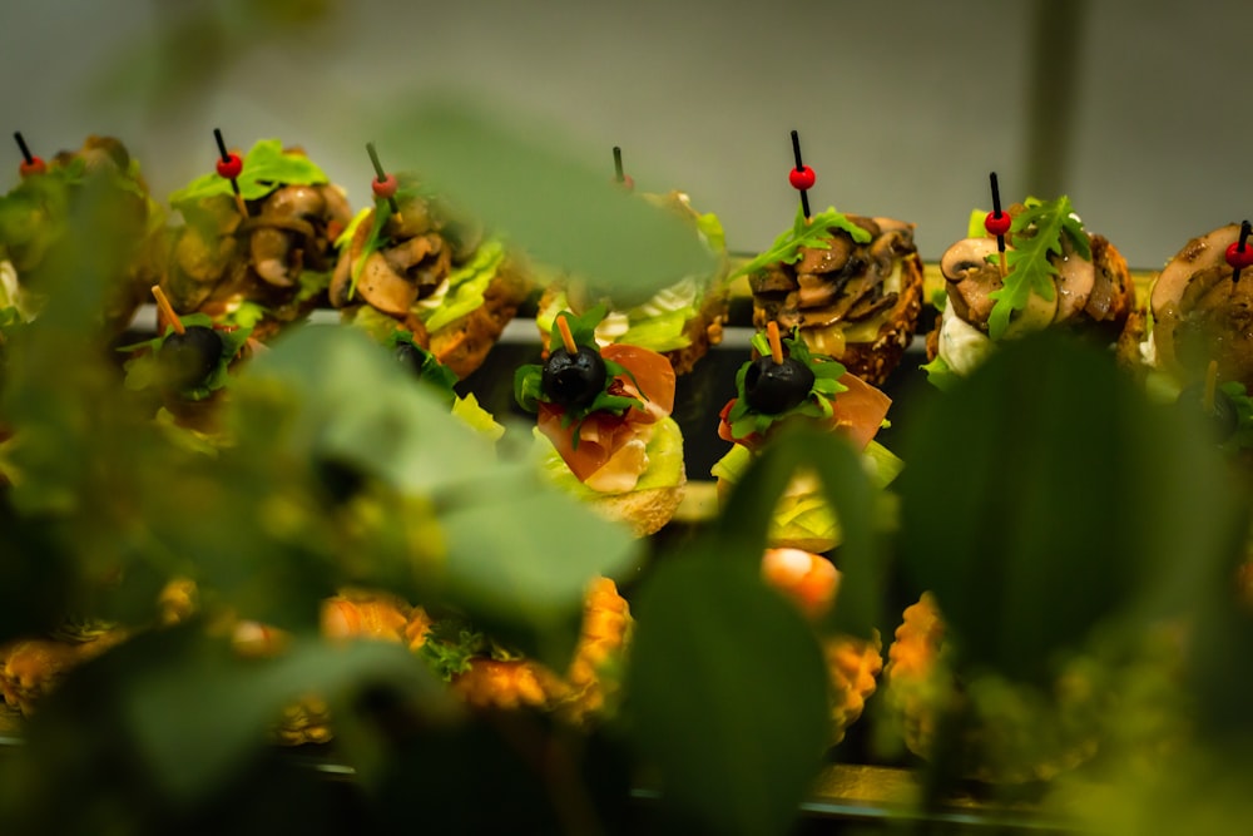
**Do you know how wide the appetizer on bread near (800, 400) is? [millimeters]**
43 millimeters

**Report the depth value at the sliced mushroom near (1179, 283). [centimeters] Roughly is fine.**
54 centimeters

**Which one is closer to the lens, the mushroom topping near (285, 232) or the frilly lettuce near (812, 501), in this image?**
the frilly lettuce

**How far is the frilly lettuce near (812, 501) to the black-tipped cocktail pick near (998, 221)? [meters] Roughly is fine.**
0.09 meters

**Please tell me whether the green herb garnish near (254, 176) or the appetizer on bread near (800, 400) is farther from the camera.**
the green herb garnish

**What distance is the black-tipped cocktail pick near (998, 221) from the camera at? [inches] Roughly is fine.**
21 inches

